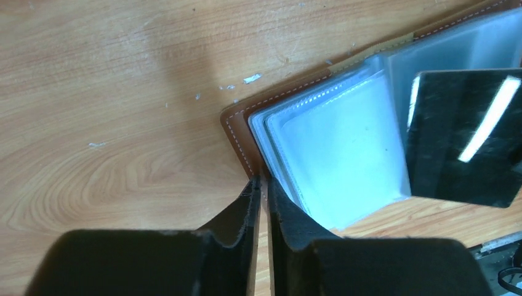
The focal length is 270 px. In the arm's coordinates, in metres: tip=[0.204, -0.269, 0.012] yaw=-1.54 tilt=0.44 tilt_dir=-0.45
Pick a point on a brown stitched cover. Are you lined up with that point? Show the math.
Brown stitched cover: at (236, 113)
Where the gripper would land: (261, 175)
Gap right in the image ≈ -0.013 m
Gap up in the image ≈ 0.040 m
Image right, in the arm's axes = (cos(yaw), sin(yaw)) = (cos(-1.54), sin(-1.54)) = (0.031, -1.000)
Image up, in the arm's axes = (-sin(yaw), cos(yaw)) = (1.000, 0.031)
Move = gap right · image right + gap up · image up = -0.013 · (0.031, -1.000) + 0.040 · (1.000, 0.031) = (0.040, 0.014) m
Goal = tip + move = (0.204, -0.269) + (0.040, 0.014) = (0.244, -0.255) m
Length of the move = √(0.040² + 0.014²) = 0.042 m
Lined up (within 0.02 m)? 0.042 ≥ 0.02, so no
